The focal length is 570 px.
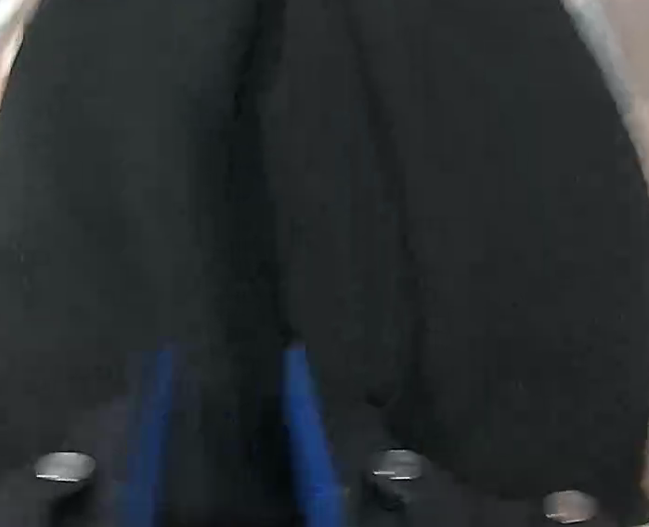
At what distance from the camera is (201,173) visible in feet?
0.609

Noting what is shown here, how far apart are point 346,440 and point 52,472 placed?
1.87 inches

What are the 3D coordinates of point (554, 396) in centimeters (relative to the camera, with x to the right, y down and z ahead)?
(6.3, 3.6, 14.1)

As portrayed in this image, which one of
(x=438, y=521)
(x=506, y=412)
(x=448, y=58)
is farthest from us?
(x=448, y=58)

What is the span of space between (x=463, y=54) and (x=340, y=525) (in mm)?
169

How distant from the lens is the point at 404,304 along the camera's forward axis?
6.38 inches

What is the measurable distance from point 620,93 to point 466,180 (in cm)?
7.8

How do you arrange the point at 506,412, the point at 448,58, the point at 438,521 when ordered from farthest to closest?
1. the point at 448,58
2. the point at 506,412
3. the point at 438,521

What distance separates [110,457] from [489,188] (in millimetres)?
133

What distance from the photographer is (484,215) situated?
0.546ft

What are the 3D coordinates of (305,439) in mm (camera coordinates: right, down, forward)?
(-2, 30, 93)

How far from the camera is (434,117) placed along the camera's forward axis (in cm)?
18.6

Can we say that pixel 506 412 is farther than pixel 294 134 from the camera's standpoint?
No

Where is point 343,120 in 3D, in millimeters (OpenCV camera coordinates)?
(7, -49, 193)

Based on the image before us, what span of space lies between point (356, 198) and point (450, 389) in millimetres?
67

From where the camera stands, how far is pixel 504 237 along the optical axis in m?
0.162

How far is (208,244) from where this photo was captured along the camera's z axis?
17.4cm

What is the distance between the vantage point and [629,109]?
0.181 metres

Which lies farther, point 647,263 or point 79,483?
point 647,263

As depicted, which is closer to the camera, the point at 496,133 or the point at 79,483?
the point at 79,483

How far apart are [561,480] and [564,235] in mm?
69

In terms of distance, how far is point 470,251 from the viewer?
163 mm

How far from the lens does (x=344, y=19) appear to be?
0.703 feet
